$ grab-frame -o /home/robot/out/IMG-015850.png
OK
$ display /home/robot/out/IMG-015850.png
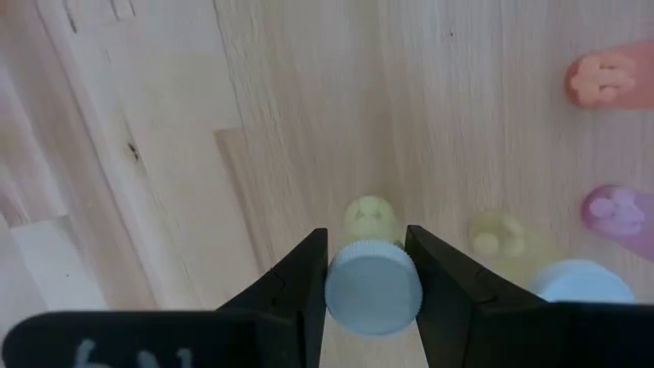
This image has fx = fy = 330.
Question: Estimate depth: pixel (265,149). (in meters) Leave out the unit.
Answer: 0.148

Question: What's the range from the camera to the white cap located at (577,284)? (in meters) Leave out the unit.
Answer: 0.089

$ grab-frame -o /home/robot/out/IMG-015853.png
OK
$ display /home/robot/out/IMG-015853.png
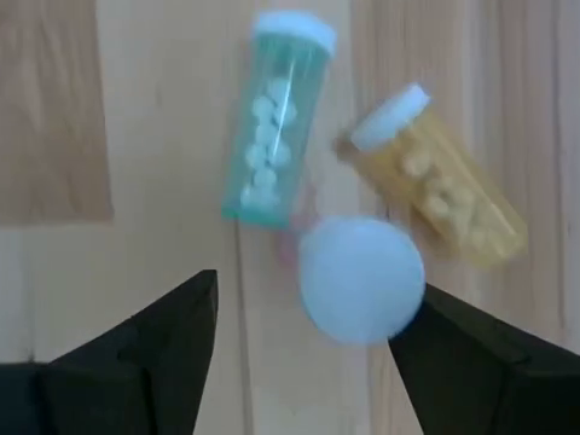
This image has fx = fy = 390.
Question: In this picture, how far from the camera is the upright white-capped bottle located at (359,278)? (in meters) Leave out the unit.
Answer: 0.079

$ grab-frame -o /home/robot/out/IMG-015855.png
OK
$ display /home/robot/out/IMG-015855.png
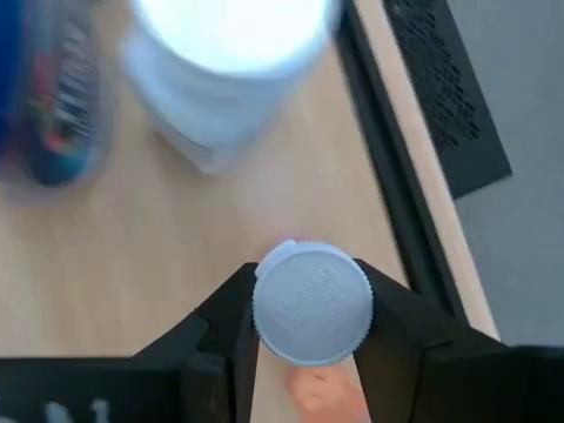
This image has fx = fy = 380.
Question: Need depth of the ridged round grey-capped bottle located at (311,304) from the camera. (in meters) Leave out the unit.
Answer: 0.083

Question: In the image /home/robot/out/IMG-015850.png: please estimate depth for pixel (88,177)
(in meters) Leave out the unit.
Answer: 0.206

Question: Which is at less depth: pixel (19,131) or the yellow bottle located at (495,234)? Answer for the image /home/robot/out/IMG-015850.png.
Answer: yellow bottle located at (495,234)

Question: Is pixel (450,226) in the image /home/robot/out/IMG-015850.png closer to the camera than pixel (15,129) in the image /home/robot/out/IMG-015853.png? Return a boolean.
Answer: False

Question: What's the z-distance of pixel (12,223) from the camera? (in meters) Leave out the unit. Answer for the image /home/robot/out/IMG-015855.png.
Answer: 0.137

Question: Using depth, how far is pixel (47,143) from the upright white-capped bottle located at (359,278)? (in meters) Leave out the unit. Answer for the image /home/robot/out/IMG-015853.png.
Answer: 0.114

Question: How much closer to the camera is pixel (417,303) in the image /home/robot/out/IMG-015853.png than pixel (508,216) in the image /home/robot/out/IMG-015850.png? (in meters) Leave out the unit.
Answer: 0.063

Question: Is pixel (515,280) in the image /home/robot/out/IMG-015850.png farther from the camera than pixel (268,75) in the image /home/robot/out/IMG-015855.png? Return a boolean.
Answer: True

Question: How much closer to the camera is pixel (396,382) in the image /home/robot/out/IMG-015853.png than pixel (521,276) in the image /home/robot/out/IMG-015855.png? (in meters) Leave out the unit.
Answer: 1.053

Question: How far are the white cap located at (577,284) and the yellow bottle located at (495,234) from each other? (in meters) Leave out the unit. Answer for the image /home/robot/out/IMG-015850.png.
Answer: 0.056

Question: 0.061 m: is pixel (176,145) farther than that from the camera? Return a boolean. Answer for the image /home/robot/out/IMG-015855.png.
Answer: True

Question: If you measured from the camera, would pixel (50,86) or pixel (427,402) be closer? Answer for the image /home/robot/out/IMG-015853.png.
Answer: pixel (427,402)

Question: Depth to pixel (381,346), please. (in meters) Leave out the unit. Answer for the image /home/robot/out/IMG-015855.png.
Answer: 0.078

